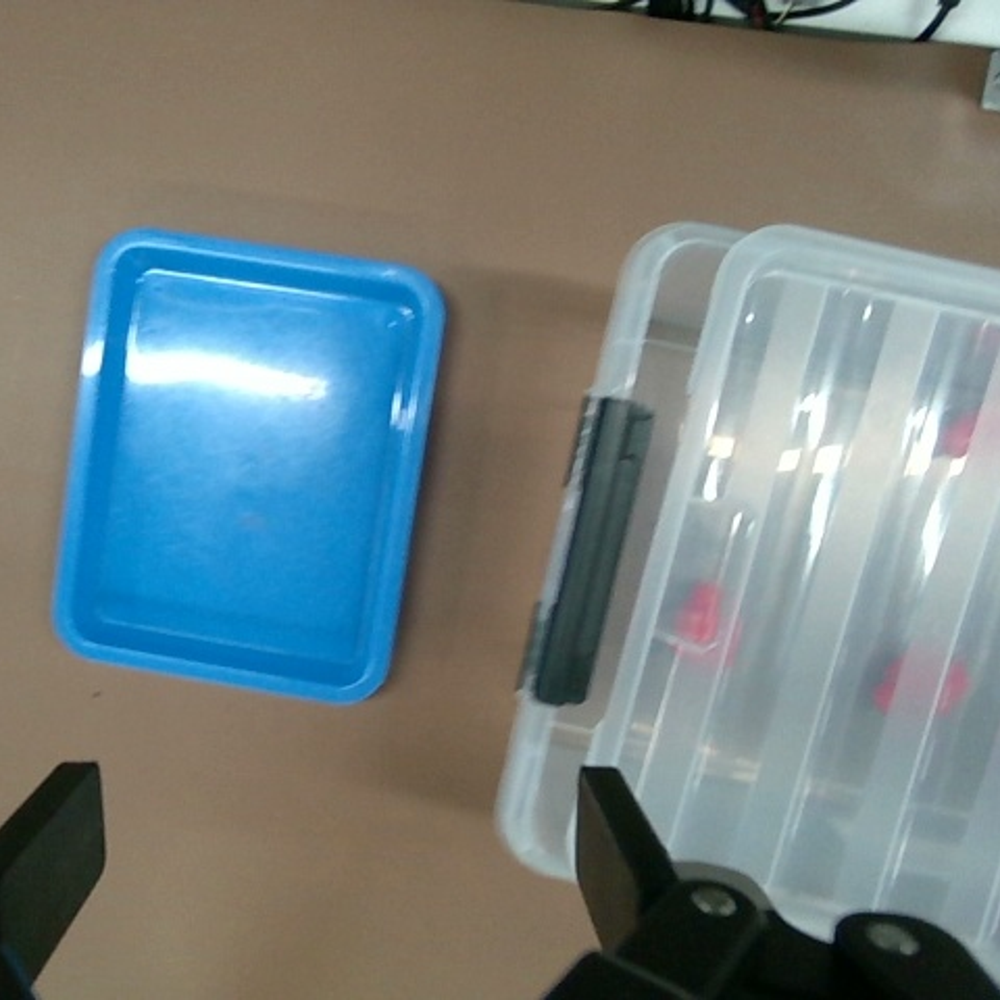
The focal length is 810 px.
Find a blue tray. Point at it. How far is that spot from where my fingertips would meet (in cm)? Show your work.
Where the fingertips would meet: at (339, 814), depth ≈ 16.4 cm
Blue tray: at (255, 390), depth ≈ 63.0 cm
Forward = object depth − fingertip depth = 63.0 − 16.4 = 46.6 cm
Right of the fingertips ≈ -9.5 cm
Down from the fingertips ≈ -15.4 cm
Total distance = √(forward² + right² + down²) = √(46.6² + (-9.5)² + (-15.4)²) = 50.0 cm
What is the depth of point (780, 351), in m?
0.45
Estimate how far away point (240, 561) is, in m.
0.64
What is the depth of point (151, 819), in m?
0.66
